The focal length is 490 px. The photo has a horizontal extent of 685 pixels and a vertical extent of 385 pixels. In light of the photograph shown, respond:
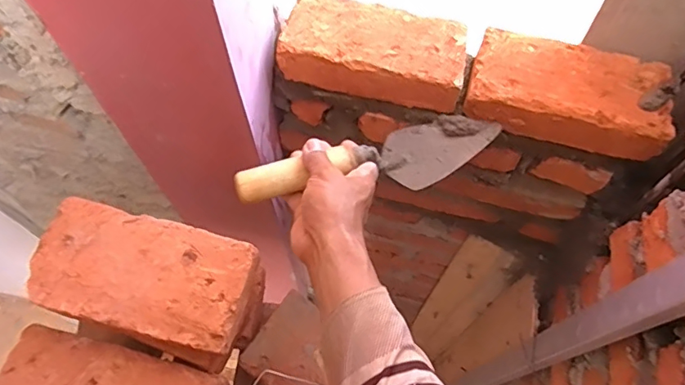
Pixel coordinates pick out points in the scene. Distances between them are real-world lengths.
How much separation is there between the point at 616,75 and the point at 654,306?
9.85 inches

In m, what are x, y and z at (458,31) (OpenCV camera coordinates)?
(0.126, -0.174, 0.540)

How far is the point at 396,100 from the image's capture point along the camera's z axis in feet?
1.780

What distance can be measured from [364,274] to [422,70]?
236mm

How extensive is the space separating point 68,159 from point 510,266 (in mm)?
739

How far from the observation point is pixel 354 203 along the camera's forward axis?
1.373 feet

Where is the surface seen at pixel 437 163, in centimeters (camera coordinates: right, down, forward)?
(10.0, -3.1, 51.7)

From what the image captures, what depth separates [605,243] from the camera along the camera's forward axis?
1.840 ft

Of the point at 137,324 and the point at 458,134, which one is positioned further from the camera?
the point at 458,134

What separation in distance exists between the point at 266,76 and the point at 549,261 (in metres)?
0.462

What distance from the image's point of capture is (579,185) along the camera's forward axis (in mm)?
569

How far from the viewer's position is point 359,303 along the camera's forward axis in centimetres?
36.6

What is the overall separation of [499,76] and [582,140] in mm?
108

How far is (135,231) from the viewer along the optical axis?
0.463 m

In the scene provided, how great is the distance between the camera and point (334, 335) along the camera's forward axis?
36.7 centimetres

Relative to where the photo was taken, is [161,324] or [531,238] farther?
[531,238]

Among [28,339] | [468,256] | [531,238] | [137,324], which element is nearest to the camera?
[137,324]

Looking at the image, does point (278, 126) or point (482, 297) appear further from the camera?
point (482, 297)

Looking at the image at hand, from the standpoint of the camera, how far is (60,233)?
1.515 feet

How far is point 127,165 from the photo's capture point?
73.1 cm

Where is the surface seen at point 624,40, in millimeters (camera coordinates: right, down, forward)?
(295, -158, 518)

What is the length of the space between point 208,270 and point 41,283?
0.484ft

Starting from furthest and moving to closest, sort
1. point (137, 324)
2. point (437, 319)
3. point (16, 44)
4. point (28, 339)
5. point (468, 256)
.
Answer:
point (437, 319)
point (468, 256)
point (16, 44)
point (28, 339)
point (137, 324)
